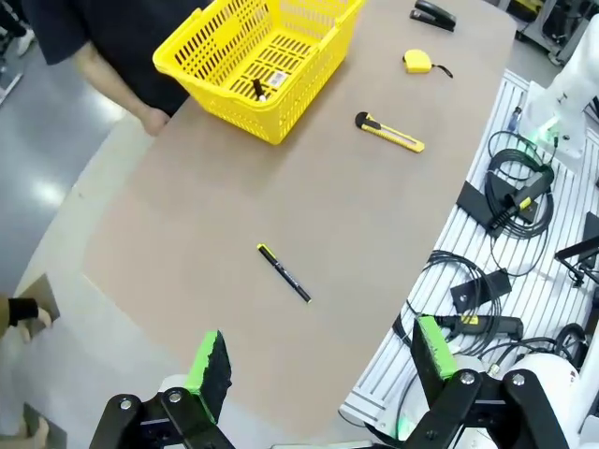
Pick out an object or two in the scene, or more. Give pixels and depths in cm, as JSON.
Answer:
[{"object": "slim black-and-white marker", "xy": [257, 87], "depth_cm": 66.3}]

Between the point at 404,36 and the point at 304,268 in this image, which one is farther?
the point at 404,36

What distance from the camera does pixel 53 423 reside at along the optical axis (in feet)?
4.310

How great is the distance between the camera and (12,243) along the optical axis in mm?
1632

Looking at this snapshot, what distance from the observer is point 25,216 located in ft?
5.481

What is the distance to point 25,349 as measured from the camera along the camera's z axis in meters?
1.440

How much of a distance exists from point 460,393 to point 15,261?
238.1 cm

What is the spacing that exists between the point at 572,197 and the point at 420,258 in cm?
57.5

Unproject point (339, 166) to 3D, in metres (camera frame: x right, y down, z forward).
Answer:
(0.078, -0.113, 0.623)

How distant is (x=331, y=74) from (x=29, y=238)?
2.015m

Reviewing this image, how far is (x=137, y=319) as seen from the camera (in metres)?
0.575

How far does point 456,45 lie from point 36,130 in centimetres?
256.4

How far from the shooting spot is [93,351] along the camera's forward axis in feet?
4.640

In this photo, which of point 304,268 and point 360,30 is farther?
point 360,30

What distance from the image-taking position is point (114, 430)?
0.251ft

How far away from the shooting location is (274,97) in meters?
0.447

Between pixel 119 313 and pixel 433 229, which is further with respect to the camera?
pixel 119 313

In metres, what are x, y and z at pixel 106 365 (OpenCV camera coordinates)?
(-0.947, 0.687, 1.393)
